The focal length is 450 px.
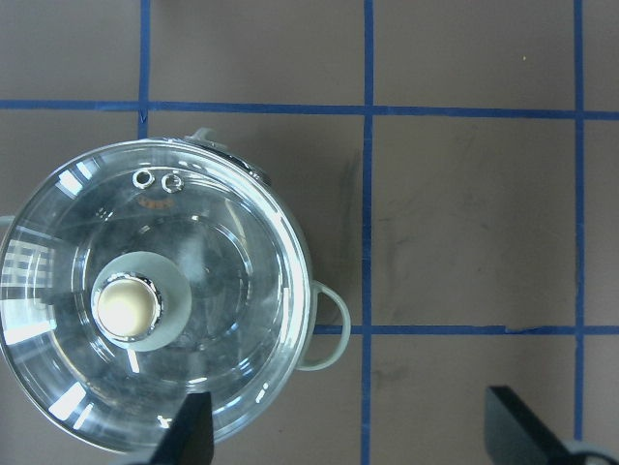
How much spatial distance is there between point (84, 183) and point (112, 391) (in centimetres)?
17.6

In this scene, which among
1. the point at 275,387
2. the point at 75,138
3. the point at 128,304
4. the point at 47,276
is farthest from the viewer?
the point at 75,138

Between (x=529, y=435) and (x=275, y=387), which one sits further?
(x=275, y=387)

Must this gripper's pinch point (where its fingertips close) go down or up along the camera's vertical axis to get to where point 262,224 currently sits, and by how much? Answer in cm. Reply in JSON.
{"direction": "up", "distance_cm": 6.4}

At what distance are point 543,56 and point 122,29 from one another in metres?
0.457

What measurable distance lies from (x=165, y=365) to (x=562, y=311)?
41.8 centimetres

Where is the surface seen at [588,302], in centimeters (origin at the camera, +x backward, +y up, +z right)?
(-49.1, -8.1, 30.1)

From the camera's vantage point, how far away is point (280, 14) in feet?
1.575

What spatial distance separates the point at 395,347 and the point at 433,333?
45mm

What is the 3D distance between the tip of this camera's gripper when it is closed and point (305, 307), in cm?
18.5

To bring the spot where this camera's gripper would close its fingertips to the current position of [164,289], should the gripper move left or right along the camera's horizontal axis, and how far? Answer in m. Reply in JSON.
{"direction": "left", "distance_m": 0.111}

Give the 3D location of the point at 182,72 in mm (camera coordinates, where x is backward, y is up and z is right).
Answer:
(-476, 168, -142)

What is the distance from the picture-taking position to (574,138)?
49.1 centimetres

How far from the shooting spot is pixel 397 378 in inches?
19.05

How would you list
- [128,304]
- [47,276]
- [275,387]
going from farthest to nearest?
[47,276]
[275,387]
[128,304]

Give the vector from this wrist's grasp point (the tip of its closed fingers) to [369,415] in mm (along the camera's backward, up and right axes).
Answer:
(-323, -140, 48)

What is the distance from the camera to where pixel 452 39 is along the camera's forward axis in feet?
1.595

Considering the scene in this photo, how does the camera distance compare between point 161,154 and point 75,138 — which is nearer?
point 161,154

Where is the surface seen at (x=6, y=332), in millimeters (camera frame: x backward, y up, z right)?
(-340, -79, -236)

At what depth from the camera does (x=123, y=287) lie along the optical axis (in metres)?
0.281

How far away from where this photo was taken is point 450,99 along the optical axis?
0.486 metres

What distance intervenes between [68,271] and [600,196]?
1.780ft

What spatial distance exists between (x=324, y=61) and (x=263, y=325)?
28.7cm

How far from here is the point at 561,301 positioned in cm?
49.0

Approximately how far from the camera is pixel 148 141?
341 mm

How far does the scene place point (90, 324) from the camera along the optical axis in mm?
397

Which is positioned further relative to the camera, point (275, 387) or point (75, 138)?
point (75, 138)
